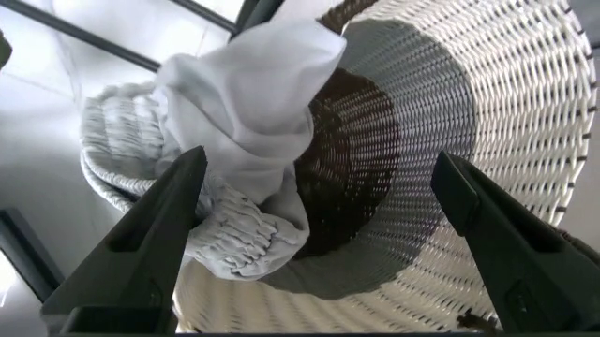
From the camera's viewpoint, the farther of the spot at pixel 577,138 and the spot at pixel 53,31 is the spot at pixel 53,31.
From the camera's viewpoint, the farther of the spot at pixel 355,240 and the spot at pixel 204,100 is the spot at pixel 355,240.
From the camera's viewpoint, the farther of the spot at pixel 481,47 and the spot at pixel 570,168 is the spot at pixel 481,47.
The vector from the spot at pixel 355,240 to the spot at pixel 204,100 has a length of 41.1 cm.
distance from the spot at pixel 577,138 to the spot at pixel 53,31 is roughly 78.2 cm
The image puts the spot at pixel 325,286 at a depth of 39.1 cm.
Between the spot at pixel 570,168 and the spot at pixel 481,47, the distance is 19.0 cm.
